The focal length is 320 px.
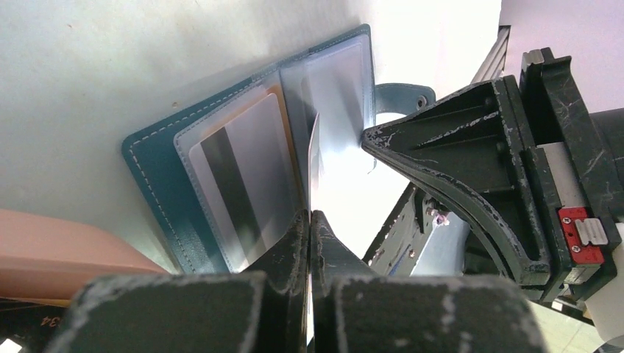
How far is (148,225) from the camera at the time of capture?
11.5 centimetres

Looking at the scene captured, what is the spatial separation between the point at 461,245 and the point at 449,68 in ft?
1.469

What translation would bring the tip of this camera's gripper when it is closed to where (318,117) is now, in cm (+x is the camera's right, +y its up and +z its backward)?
(0.4, 4.8, -1.1)

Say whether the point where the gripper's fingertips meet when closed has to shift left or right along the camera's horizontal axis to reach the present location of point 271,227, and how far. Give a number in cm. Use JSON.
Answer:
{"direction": "left", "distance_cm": 1.8}

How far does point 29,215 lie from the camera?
85 mm

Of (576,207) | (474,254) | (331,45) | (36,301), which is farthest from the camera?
(474,254)

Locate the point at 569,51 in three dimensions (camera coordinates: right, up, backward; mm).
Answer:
(427, 210, -521)

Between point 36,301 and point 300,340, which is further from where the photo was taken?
point 36,301

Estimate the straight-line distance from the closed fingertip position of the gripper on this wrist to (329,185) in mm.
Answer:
49

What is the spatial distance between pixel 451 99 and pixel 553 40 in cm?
51.3

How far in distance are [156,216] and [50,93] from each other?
0.155ft

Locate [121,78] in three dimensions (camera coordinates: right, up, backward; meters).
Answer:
(-0.059, 0.031, -0.097)

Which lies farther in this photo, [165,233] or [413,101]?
[413,101]

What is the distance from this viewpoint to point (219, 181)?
118mm

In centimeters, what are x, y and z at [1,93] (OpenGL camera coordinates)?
(-7.7, 2.1, -7.7)

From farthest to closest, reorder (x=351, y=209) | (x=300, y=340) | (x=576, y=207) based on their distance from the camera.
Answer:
(x=351, y=209)
(x=576, y=207)
(x=300, y=340)

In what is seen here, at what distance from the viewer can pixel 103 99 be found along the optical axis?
0.094 metres

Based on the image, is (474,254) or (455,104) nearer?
(455,104)

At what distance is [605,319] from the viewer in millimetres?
117

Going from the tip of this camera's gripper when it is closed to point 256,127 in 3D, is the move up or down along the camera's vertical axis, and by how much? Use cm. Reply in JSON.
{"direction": "up", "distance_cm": 3.9}

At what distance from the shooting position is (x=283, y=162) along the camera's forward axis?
6.05 inches

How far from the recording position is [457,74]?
0.377 metres

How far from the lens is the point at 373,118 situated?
0.706 ft

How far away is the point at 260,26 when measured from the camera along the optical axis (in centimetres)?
13.3

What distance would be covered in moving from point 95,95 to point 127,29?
0.023 metres

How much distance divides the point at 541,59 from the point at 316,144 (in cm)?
10.6

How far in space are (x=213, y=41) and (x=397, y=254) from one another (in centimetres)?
29.0
